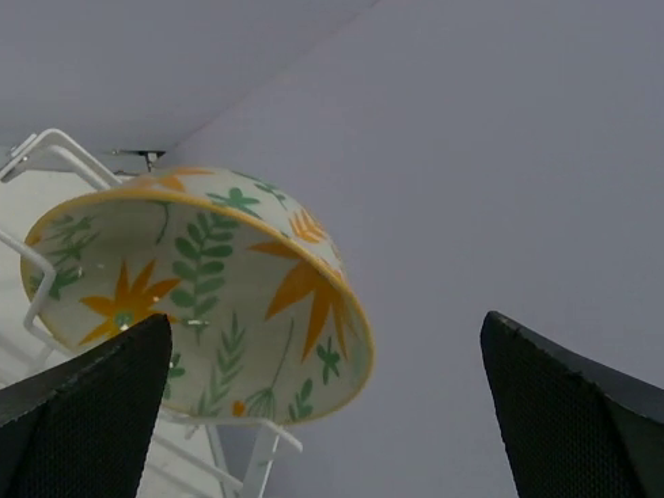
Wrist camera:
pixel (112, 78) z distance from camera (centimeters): 42
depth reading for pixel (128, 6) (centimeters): 35
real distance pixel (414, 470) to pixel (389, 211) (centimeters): 21
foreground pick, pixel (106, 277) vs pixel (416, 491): pixel (106, 277)
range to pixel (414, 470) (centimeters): 43
